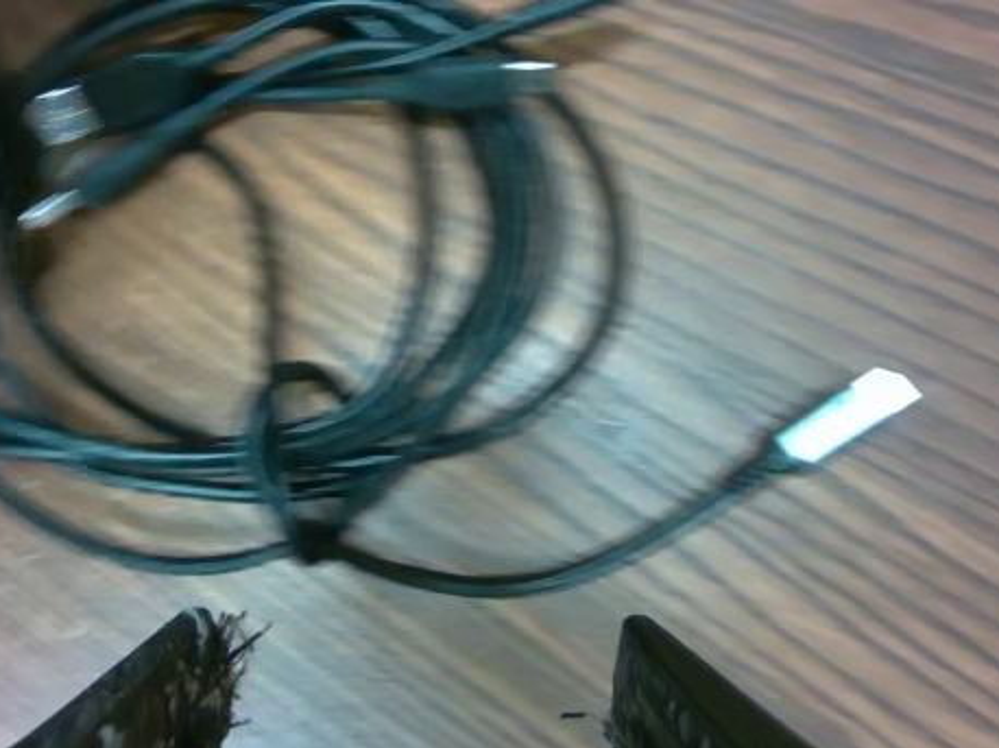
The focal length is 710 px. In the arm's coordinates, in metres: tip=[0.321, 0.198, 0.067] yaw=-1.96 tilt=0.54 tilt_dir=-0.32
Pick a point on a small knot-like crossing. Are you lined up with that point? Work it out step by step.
Small knot-like crossing: at (299, 491)
Where the gripper would land: (444, 569)
Gap right in the picture ≈ -0.036 m
Gap up in the picture ≈ 0.019 m
Picture right, in the arm's axes = (cos(yaw), sin(yaw)) = (cos(-1.96), sin(-1.96)) = (-0.379, -0.925)
Picture up, in the arm's axes = (-sin(yaw), cos(yaw)) = (0.925, -0.379)
Move = gap right * picture right + gap up * picture up = -0.036 * (-0.379, -0.925) + 0.019 * (0.925, -0.379) = (0.031, 0.026) m
Target = tip + move = (0.321, 0.198) + (0.031, 0.026) = (0.352, 0.224) m
Length of the move = sqrt(0.031^2 + 0.026^2) = 0.040 m
Lined up (within 0.02 m)? 0.040 >= 0.02, so no
